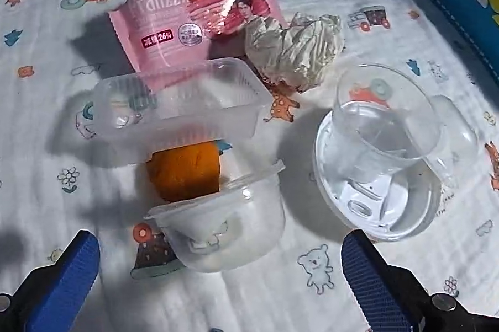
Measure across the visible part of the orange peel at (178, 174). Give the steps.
Physical span ≈ 3.8 cm
Edge pixels: (149, 180), (220, 166)
Apparent span = sqrt((220 - 149)^2 + (180 - 166)^2) = 72 px
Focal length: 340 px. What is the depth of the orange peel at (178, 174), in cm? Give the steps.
Depth = focal length * physical span / apparent span = 340 * 3.8 / 72 = 17.9 cm
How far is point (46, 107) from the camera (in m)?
0.198
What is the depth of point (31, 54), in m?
0.216
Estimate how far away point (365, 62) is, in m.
0.255
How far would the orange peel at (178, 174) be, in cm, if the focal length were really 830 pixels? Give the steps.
Depth = focal length * physical span / apparent span = 830 * 3.8 / 72 = 43.8 cm
